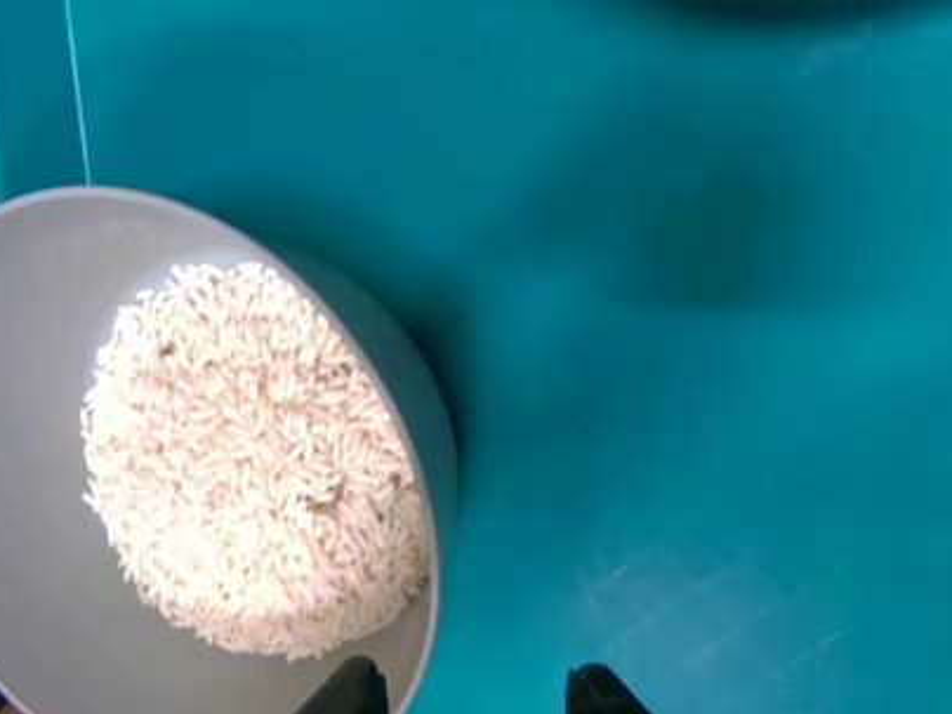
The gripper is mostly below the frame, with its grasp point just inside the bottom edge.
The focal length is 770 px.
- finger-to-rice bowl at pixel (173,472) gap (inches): 4.1
